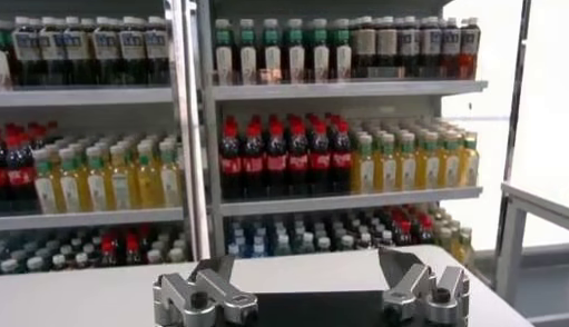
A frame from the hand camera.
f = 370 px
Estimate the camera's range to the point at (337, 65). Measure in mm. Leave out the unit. 1162
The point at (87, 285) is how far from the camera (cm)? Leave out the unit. 56.5
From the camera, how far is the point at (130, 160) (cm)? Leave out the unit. 116.7
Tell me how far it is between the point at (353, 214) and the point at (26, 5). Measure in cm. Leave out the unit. 137.3
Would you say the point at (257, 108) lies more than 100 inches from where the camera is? nope
